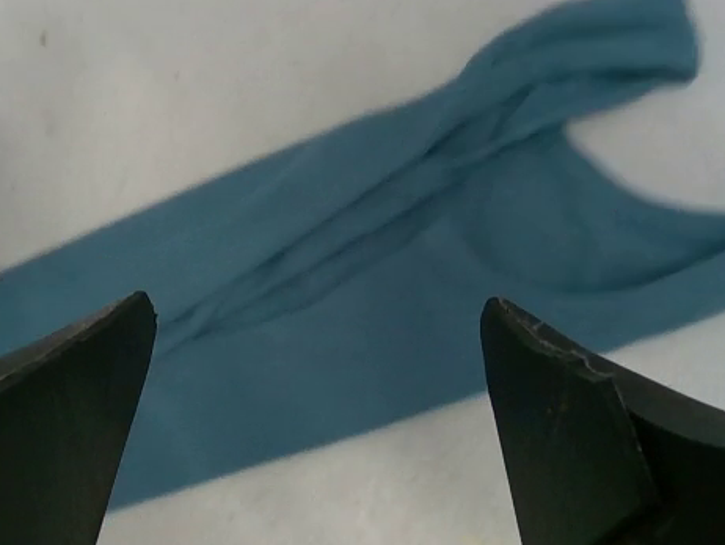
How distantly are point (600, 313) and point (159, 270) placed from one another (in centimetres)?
25.2

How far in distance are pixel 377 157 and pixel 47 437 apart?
0.282 metres

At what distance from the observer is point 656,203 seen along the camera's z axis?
33.4 centimetres

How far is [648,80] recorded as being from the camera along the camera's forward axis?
343 millimetres

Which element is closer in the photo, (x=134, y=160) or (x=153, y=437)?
(x=153, y=437)

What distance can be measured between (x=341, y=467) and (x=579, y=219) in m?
0.188

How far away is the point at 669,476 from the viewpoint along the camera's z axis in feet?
0.222

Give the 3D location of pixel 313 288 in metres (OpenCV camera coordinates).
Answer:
(-0.029, 0.009, 0.354)

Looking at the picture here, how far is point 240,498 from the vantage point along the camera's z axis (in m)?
0.347

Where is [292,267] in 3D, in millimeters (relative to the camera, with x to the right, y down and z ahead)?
(-41, -3, 357)

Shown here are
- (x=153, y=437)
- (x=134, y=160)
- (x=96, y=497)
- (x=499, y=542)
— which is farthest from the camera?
(x=134, y=160)

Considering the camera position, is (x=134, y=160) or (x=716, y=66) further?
(x=134, y=160)

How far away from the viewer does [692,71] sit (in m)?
0.340

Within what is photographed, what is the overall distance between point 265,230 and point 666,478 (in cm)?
31.1

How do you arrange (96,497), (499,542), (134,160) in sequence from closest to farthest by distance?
(96,497)
(499,542)
(134,160)

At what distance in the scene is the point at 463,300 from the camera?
13.33 inches

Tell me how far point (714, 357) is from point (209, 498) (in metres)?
0.282

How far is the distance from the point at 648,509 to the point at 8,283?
40.5 cm

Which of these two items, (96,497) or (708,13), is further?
(708,13)

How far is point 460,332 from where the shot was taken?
33.7cm

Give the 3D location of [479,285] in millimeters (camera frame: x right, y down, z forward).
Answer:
(63, 7, 339)

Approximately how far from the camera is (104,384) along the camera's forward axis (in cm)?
11.9

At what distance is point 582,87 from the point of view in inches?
13.58
